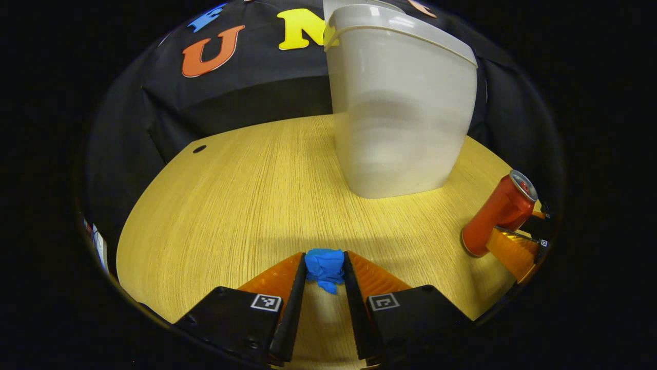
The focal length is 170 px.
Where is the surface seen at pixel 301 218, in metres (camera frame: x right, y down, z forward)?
(-0.033, 0.043, 0.208)

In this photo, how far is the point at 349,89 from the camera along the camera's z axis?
0.13 m

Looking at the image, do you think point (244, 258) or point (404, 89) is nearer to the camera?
point (404, 89)

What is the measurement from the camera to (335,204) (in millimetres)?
225

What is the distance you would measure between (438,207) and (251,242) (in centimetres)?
26.5

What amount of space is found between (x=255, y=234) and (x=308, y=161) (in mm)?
187

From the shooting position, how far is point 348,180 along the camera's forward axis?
0.24 metres

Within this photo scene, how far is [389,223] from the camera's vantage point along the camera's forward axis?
19.3 centimetres

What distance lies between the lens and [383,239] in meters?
0.18

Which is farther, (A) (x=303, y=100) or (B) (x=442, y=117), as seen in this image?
(A) (x=303, y=100)

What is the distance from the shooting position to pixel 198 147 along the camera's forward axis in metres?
0.44

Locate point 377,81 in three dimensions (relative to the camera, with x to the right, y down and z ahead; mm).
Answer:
(43, -102, 106)

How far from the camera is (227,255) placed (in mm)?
161

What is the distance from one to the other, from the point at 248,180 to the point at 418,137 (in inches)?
11.03

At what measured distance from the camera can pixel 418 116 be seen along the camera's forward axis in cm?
12.9

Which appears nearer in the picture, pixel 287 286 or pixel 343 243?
pixel 287 286

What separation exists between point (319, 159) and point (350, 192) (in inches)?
4.72

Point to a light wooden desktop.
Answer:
(246, 195)
